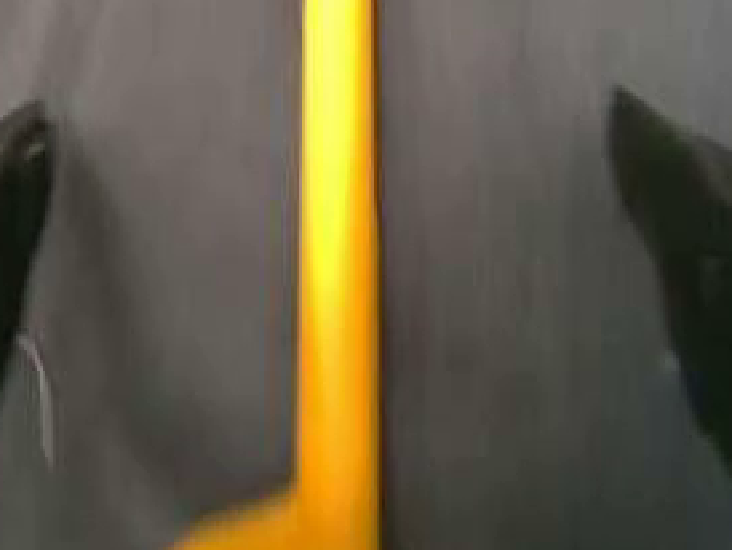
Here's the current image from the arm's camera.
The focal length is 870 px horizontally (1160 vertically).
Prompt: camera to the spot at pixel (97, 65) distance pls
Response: 140 mm

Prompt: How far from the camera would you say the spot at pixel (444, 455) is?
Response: 144 mm

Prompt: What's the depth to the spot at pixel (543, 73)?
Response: 154 mm

